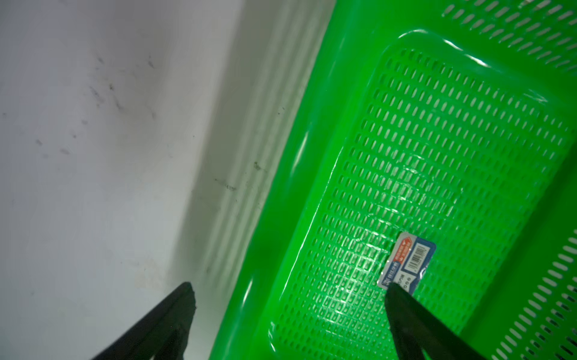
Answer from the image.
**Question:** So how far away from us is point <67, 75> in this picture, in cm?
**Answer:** Close to 17 cm.

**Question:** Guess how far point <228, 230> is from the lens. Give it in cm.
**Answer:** Maybe 19 cm.

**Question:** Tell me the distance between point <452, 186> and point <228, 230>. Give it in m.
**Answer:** Just about 0.20 m.

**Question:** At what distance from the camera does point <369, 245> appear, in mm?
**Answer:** It's about 188 mm away.

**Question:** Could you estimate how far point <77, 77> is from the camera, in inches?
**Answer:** About 7 in from the camera.

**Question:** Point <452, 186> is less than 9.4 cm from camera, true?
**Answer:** no

